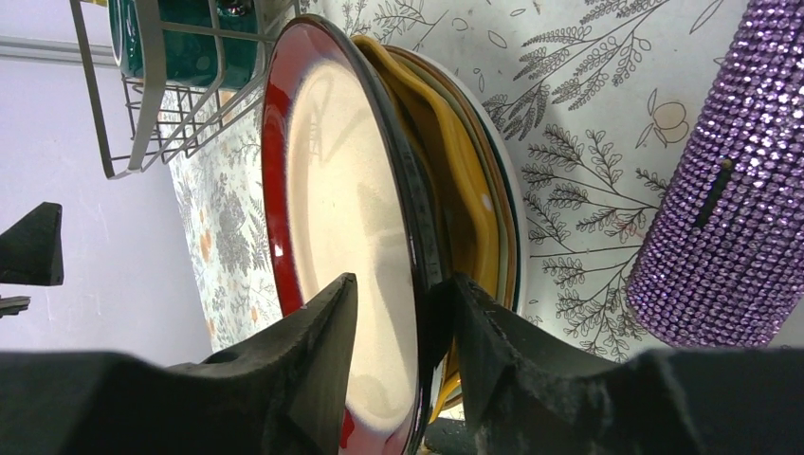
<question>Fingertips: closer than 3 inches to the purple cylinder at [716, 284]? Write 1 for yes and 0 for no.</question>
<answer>0</answer>
